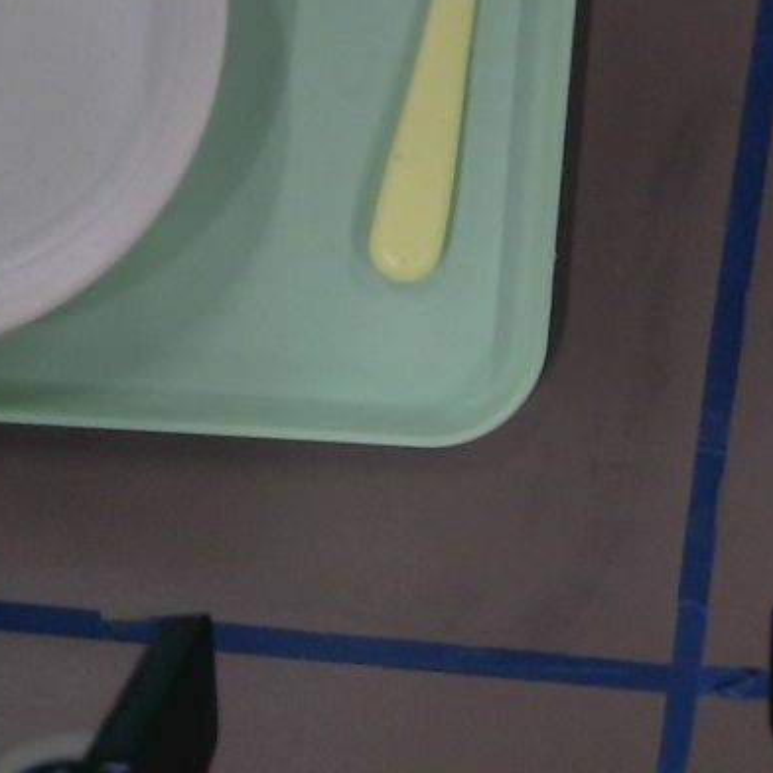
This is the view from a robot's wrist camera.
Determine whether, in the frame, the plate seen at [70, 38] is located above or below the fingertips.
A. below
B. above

B. above

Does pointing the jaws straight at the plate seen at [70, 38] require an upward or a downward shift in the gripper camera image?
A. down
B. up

B. up

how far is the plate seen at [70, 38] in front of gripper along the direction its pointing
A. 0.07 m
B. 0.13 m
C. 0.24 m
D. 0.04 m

B. 0.13 m

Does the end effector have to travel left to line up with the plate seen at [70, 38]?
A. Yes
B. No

A. Yes

